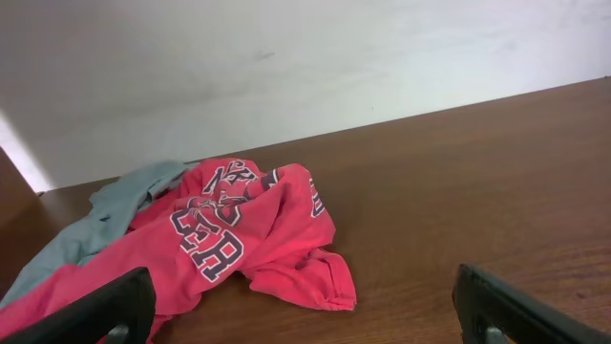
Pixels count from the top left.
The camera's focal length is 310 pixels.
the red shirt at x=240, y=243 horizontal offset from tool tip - Left by 6.2 centimetres
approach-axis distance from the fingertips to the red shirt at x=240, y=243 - 16.3 centimetres
